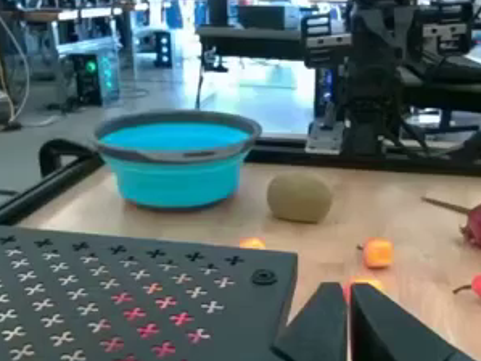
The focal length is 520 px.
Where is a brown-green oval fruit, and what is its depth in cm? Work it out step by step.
Pixel: (300, 197)
Endpoints: (267, 194), (331, 200)
Size in the image = √((331 − 267)² + (200 − 194)²) = 64 px
Physical size ≈ 7.0 cm
Depth = focal length × physical size ÷ size in the image = 520 × 7.0 ÷ 64 = 56.9 cm
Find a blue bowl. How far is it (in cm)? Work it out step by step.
Pixel: (179, 173)
Endpoints: (105, 160), (243, 160)
Size in the image = 243 − 105 = 138 px
Physical size ≈ 15.0 cm
Depth = focal length × physical size ÷ size in the image = 520 × 15.0 ÷ 138 = 56.5 cm
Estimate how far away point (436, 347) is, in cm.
7.5
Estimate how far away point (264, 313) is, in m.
0.167
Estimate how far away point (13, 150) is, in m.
3.547
